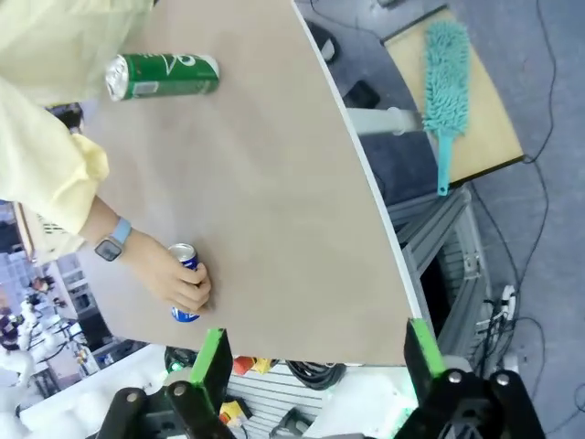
**Question:** Point [474, 275] — depth?
[a] 21.6 inches
[b] 38.8 inches
**Answer:** [b]

**Question:** Point [499, 256] — depth?
[a] 38.7 inches
[b] 18.4 inches
**Answer:** [a]

**Question:** Point [123, 138] — depth?
[a] 23.2 inches
[b] 48.4 inches
[c] 101.0 inches
**Answer:** [a]

**Question:** Point [172, 295] — depth?
[a] 30.7 inches
[b] 19.3 inches
**Answer:** [b]

**Question:** Point [333, 219] — depth?
[a] 21.5 inches
[b] 13.7 inches
[c] 33.9 inches
**Answer:** [b]

**Question:** Point [306, 159] — depth?
[a] 51.9 inches
[b] 13.6 inches
[c] 21.3 inches
[d] 33.2 inches
**Answer:** [b]

**Question:** distance camera point [156, 418]
[a] 1.6 inches
[b] 0.7 inches
[c] 3.4 inches
**Answer:** [c]

**Question:** How far is point [333, 219] located from point [123, 138]?
[a] 18.9 inches
[b] 87.6 inches
[c] 40.7 inches
**Answer:** [a]

